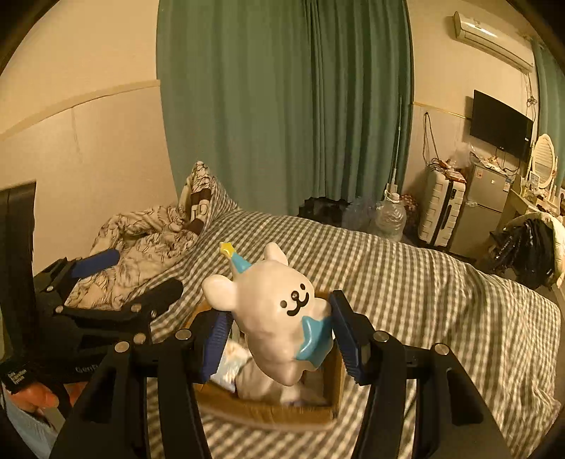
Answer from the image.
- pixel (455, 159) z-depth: 1.36 m.
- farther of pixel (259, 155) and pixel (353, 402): Pixel (259, 155).
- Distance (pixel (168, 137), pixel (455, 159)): 2.06 m.
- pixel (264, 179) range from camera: 1.40 m.
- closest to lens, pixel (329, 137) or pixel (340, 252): Pixel (340, 252).
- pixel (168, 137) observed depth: 0.67 m.
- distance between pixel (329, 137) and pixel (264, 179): 1.01 m.
